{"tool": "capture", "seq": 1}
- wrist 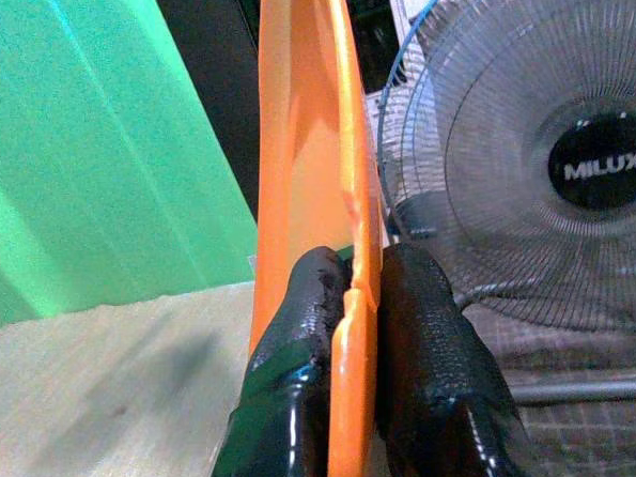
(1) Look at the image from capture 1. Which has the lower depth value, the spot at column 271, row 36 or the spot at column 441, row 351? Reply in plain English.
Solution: Should be the spot at column 441, row 351.
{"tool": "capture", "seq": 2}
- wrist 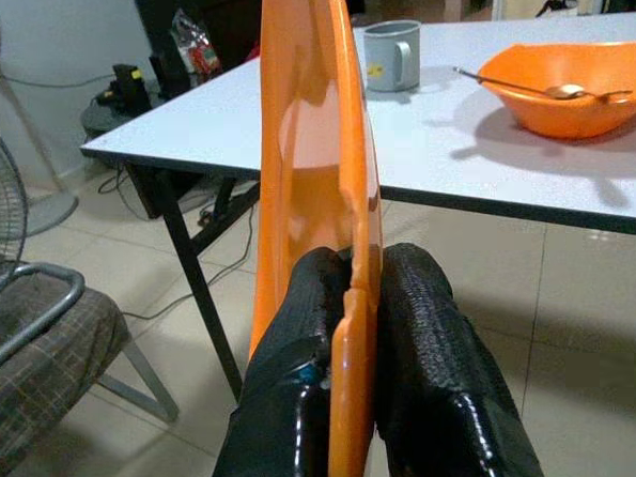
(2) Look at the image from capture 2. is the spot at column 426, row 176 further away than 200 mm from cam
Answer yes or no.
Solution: yes
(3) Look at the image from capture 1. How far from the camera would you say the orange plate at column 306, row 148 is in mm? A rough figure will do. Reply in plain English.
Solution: Roughly 167 mm.
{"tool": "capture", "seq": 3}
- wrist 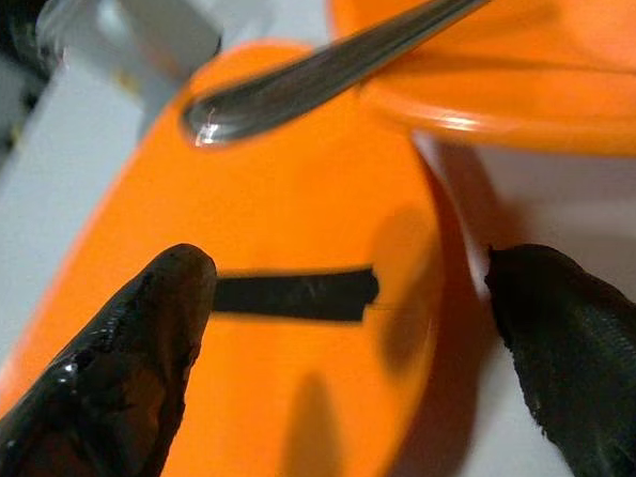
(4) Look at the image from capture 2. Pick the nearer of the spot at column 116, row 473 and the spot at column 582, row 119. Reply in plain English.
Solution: Going with the spot at column 582, row 119.
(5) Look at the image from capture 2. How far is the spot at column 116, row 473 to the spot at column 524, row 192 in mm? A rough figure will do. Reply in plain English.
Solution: Best guess: 949 mm.
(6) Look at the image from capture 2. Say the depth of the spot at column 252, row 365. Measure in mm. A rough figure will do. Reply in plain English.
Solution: Its depth is about 69 mm.
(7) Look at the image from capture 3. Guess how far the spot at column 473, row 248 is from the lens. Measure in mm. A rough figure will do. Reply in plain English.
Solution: About 115 mm.
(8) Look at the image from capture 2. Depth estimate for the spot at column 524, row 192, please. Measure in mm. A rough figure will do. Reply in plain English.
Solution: Somewhere near 354 mm.
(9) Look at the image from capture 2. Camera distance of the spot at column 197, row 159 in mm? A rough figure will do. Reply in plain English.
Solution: Roughly 504 mm from the viewpoint.
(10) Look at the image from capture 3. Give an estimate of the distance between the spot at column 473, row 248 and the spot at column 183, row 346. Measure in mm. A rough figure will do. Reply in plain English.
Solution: That's roughly 76 mm.
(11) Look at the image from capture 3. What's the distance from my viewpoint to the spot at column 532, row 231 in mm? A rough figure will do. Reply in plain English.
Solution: Roughly 104 mm.
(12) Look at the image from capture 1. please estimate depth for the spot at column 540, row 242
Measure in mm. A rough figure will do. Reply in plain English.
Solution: Roughly 463 mm.
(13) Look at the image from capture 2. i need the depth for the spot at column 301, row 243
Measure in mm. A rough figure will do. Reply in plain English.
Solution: Approximately 181 mm.
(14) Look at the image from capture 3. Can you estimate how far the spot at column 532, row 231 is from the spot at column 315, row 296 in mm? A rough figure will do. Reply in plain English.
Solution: Roughly 62 mm in a straight line.
